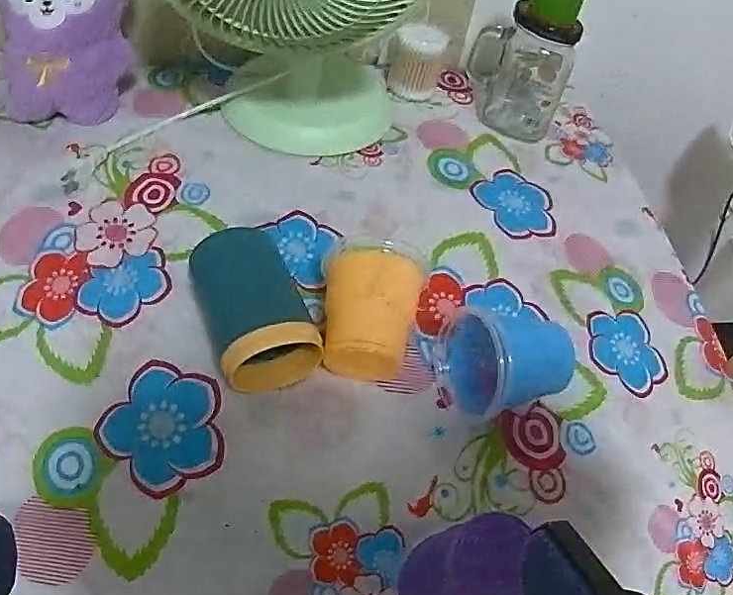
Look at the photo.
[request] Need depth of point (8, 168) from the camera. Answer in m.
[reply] 0.50 m
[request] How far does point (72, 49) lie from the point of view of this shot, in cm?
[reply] 49 cm
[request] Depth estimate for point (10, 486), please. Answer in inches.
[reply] 13 in
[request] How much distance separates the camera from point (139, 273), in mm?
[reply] 451 mm
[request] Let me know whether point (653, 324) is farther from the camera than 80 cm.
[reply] nope
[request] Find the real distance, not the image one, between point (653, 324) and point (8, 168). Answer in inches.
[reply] 24 in
